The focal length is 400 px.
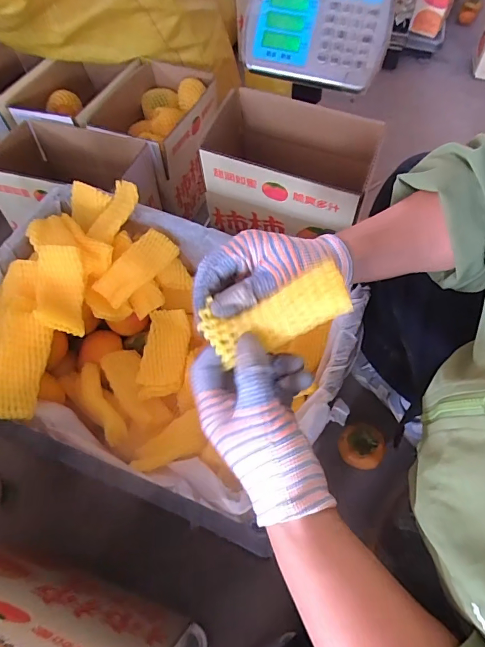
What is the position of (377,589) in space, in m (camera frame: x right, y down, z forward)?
(0.081, 0.158, 0.237)

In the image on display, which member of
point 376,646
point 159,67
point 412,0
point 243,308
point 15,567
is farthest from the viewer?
point 412,0

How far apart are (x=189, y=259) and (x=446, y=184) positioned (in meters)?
0.38

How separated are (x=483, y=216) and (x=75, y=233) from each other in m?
0.49

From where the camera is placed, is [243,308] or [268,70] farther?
[268,70]

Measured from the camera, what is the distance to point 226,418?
0.29m

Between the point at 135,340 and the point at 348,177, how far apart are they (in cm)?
47.2

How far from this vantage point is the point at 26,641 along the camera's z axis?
12.53 inches

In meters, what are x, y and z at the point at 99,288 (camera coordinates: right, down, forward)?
(-0.188, -0.047, 0.547)

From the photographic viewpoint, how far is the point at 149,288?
0.57 metres

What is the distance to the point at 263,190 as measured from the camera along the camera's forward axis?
62.5cm

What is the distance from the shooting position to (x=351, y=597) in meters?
0.23

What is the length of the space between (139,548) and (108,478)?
0.29 m

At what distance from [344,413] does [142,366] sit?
265mm

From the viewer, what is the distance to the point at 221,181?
0.65m

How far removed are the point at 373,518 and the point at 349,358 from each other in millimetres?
360

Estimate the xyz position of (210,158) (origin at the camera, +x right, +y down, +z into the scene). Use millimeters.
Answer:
(-47, -254, 619)

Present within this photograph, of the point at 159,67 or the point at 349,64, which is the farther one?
the point at 159,67

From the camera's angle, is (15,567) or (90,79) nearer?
(15,567)

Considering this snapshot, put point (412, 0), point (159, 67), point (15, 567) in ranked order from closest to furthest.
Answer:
point (15, 567) < point (159, 67) < point (412, 0)

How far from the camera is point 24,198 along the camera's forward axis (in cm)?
76.0

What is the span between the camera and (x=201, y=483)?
0.43 m

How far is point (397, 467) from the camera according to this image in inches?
27.36
